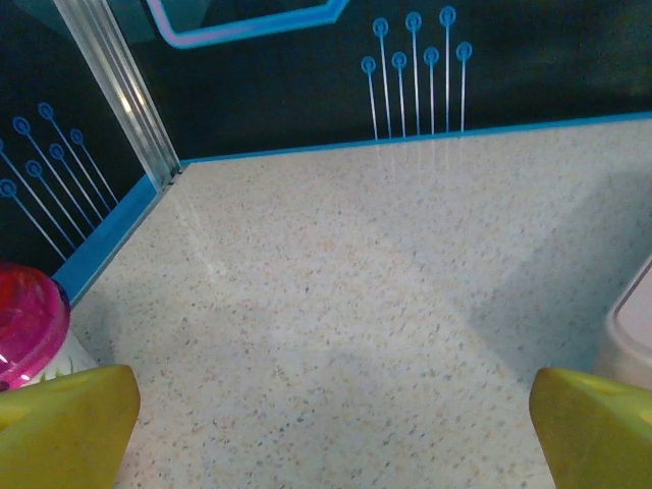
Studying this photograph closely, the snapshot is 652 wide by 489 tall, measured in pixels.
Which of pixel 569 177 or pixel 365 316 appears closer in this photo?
pixel 365 316

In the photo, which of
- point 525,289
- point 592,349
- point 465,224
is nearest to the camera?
point 592,349

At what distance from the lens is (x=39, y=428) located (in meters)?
0.064

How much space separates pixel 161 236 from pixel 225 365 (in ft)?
0.678

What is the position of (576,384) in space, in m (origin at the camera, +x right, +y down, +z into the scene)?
(0.050, 0.028, 0.078)

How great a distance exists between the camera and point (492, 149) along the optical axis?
0.442 meters

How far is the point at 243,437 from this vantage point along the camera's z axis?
239mm

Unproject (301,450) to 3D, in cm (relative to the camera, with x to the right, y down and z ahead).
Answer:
(-1.4, 11.9, 22.7)

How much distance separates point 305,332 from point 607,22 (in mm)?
456

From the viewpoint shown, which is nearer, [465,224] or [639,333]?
[639,333]

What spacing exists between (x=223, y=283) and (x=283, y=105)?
0.288 metres

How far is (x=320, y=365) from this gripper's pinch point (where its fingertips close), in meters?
0.182

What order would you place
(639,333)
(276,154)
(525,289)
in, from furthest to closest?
(276,154) > (525,289) > (639,333)

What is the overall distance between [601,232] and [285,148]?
403mm

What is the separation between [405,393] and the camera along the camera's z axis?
242mm

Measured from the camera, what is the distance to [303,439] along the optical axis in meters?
0.232

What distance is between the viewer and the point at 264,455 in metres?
0.228

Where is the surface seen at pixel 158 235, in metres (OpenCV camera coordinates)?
(-0.183, -0.009, 0.433)

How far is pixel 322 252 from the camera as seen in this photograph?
1.182 ft

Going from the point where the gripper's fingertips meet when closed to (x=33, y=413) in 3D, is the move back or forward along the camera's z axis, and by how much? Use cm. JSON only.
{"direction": "back", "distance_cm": 2.5}

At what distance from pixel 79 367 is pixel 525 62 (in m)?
0.521

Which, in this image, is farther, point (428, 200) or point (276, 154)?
point (276, 154)

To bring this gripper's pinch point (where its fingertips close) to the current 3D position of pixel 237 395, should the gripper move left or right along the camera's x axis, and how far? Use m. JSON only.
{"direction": "left", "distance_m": 0.060}

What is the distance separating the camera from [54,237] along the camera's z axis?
43.4 centimetres

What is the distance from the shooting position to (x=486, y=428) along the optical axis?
0.217 m

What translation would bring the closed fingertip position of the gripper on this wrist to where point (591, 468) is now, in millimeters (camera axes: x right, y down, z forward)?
(48, 7, -20)

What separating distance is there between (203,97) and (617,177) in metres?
0.495
